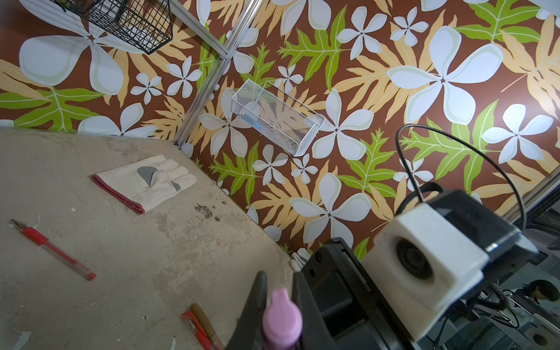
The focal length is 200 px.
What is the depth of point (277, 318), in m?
0.060
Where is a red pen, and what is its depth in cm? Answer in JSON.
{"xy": [54, 251], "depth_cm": 28.8}
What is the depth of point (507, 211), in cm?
54.9
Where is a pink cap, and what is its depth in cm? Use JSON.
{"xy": [281, 321], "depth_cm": 6.0}
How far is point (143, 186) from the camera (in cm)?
48.3
